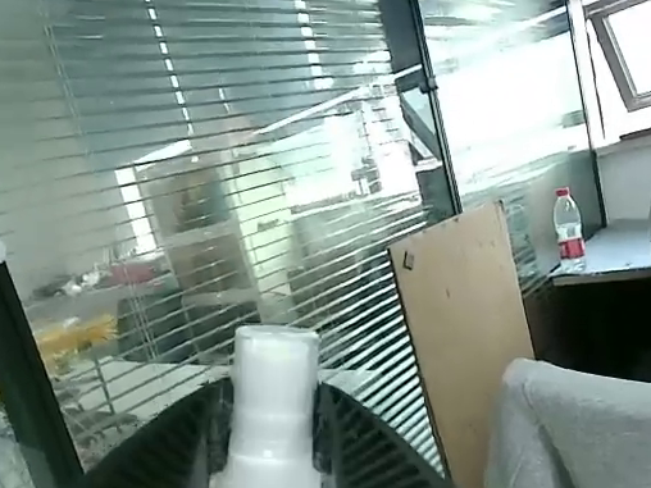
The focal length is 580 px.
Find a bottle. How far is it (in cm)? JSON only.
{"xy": [567, 213], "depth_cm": 143.3}
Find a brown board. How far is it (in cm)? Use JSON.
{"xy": [455, 274], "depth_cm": 116.8}
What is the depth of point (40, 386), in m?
0.635
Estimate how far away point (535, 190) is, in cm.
147.0
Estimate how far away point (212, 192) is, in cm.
80.0
